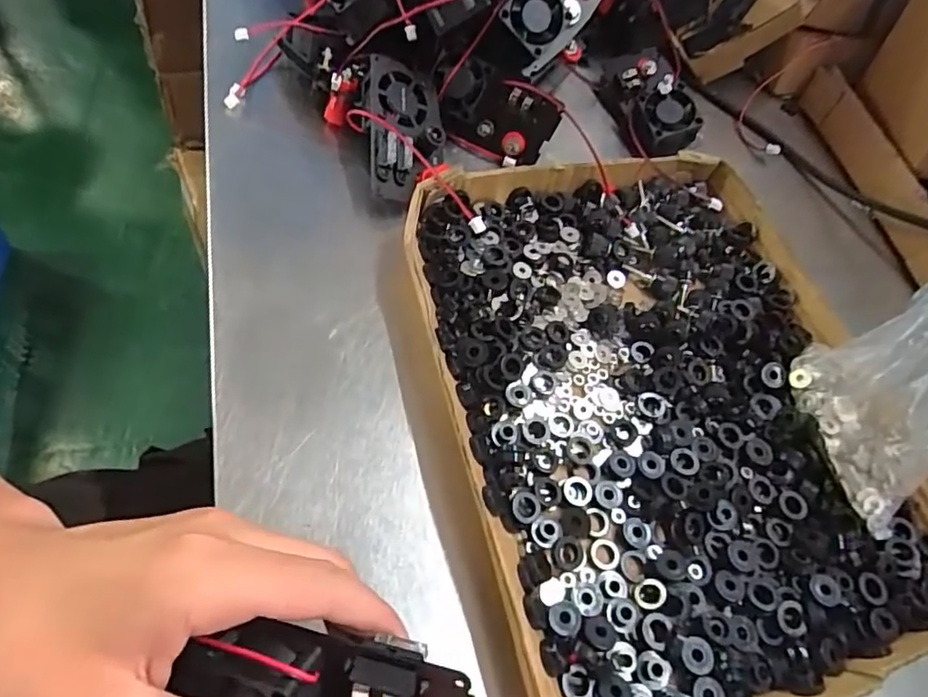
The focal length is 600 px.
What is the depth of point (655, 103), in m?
0.442
